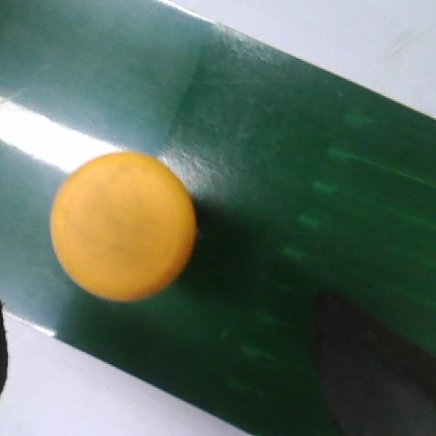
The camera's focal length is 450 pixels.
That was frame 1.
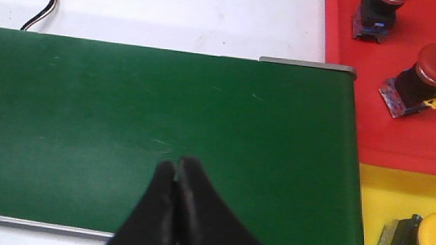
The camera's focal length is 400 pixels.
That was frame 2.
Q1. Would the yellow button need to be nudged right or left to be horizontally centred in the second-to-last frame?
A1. right

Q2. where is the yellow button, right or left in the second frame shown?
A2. right

